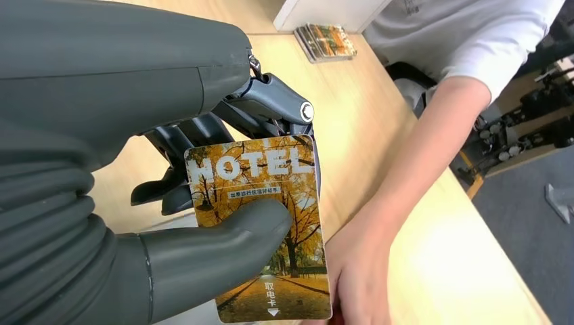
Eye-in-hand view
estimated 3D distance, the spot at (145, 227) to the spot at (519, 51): 50.5 cm
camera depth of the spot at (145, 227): 21.1 cm
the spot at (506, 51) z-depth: 39.8 cm
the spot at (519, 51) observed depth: 39.9 cm
